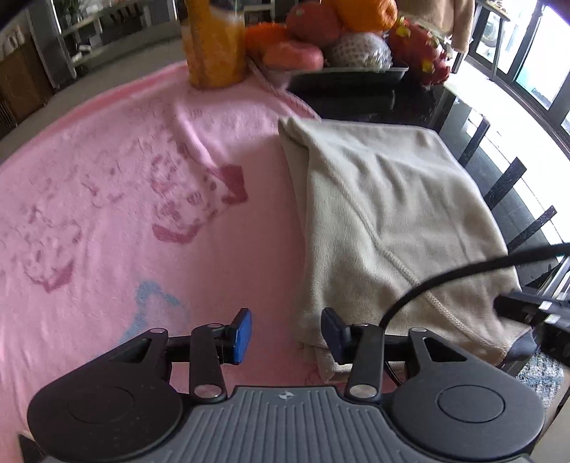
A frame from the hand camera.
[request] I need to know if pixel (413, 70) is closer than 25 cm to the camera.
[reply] No
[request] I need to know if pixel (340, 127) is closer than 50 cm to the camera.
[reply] Yes
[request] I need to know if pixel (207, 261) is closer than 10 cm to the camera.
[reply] No
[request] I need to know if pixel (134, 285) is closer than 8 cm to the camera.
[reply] No
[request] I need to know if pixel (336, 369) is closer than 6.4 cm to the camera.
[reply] No
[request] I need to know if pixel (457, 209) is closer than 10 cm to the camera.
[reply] No
